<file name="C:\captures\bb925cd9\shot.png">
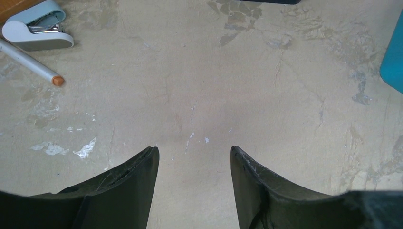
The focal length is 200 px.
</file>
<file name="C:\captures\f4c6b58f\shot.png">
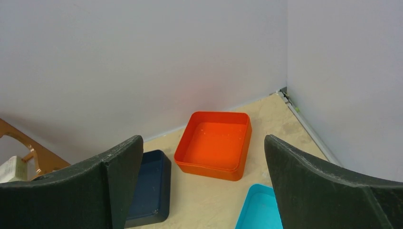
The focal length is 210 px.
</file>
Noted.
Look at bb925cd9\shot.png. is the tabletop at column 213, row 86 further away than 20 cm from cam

Yep

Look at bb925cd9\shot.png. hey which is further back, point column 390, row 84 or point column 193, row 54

point column 390, row 84

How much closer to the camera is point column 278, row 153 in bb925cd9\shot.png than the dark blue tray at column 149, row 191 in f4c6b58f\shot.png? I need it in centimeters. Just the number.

28.0

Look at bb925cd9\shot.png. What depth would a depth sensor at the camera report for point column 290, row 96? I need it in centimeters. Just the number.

31.3

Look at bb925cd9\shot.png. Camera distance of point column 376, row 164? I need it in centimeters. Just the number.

32.7

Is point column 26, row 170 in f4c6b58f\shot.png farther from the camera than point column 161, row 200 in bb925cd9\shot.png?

Yep

